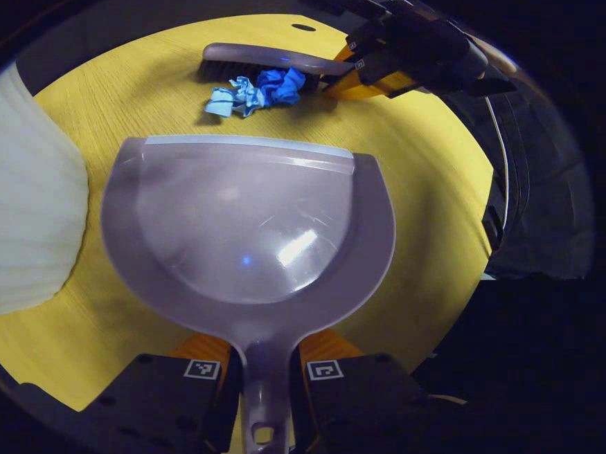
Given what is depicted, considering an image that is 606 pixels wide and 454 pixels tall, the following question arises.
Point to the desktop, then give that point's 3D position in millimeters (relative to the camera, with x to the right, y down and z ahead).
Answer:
(111,120), at (-199, -139, 146)

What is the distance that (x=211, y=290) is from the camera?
139mm

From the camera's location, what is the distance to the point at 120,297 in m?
0.133

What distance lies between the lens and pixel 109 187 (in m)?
0.105

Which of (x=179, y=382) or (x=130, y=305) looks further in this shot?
(x=130, y=305)

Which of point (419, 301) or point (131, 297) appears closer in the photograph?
point (131, 297)

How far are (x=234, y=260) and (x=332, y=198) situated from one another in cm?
9.7

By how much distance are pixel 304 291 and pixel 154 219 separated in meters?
0.128

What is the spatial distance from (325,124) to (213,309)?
0.227 meters

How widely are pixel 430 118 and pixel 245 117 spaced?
322 mm

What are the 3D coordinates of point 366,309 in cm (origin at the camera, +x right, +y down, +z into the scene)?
(6.9, 9.4, 20.8)

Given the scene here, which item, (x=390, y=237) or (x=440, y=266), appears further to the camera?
(x=440, y=266)

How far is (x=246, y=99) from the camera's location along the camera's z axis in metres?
0.172

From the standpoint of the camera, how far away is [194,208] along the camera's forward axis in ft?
0.489

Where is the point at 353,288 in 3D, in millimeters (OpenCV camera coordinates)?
(36, 46, 143)

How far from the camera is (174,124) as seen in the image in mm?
170

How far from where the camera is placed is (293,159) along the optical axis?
174 mm

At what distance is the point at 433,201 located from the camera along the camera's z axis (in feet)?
0.850
